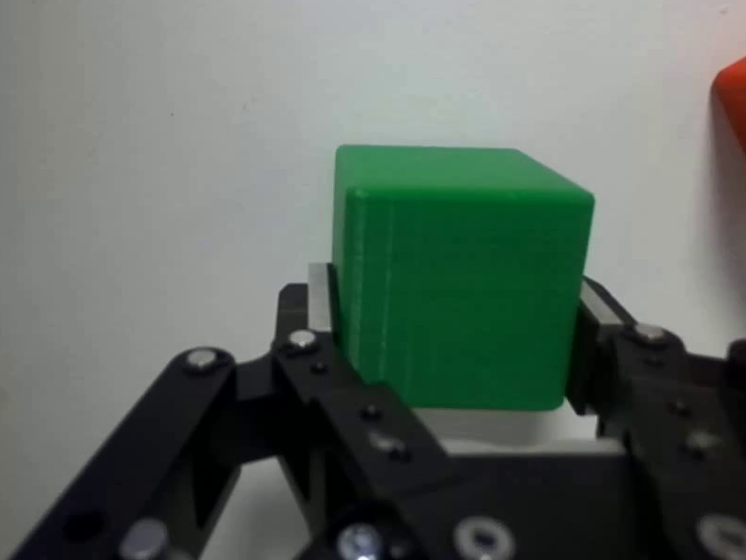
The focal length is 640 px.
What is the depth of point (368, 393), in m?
0.102
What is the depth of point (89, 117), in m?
0.173
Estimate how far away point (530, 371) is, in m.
0.142
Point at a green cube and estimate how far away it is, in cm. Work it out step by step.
Position in the image: (461, 220)
Endpoints: (337, 274), (580, 281)
Apparent span = sqrt((580 - 337)**2 + (281 - 274)**2) = 243 px
True span ~ 5.2 cm
Distance from the camera = focal length * true span / apparent span = 640 * 5.2 / 243 = 13.7 cm
